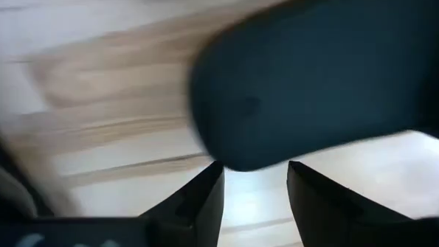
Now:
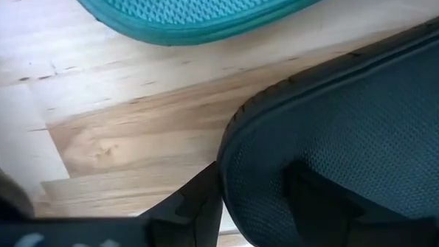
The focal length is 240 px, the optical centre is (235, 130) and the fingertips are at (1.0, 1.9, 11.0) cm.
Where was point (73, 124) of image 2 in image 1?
[51, 57]
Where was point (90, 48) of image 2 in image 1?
out of view
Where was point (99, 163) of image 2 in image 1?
[77, 95]
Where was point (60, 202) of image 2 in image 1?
[43, 133]
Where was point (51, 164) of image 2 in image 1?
[31, 97]
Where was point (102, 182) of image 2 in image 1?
[82, 113]
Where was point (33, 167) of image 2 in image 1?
[15, 100]
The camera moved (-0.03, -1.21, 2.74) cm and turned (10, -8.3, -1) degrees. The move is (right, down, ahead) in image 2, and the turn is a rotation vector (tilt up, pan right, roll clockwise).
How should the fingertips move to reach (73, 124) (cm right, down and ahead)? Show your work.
In image 1: (51, 57)
Lens distortion: small
Corrected for the turn = (51, 57) rotated by (-10, 8.3, 1) degrees = (107, 103)
Parallax in x = 107 - 73 = 34 px
Pixels from centre = 107 - 235 = -128 px
Depth = (focal length * move right - pixels from centre * move ahead) / parallax = (240 * (-0.03) - (-128) * 2.74) / 34 = (-7.2 - (-350.72)) / 34 = 343.52 / 34 = 10.1 cm
Right of the camera = (x - centre x) * depth / focal length = (73 - 235) * 10.1 / 240 = -6.8 cm
Down from the camera = (y - centre y) * depth / focal length = (124 - 130) * 10.1 / 240 = -0.3 cm
Offset = (right, down, depth) - fingertips = (-6.8, -0.3, 10.1) - (1.0, 1.9, 11.0) = (-7.8, -2.2, -0.9) cm
If I closed now, would that point be between the fingertips? no
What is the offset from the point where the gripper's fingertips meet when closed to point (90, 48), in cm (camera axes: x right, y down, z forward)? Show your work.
In image 1: out of view, so can't triangulate
Estimated depth ≈ 9.2 cm
Right of the camera = (x - centre x) * depth / focal length = (90 - 235) * 9.2 / 240 = -5.6 cm
Down from the camera = (y - centre y) * depth / focal length = (48 - 130) * 9.2 / 240 = -3.1 cm
Offset = (right, down, depth) - fingertips = (-5.6, -3.1, 9.2) - (1.0, 1.9, 11.0) = (-6.6, -5.0, -1.8) cm
If I closed now, would that point be between the fingertips? no
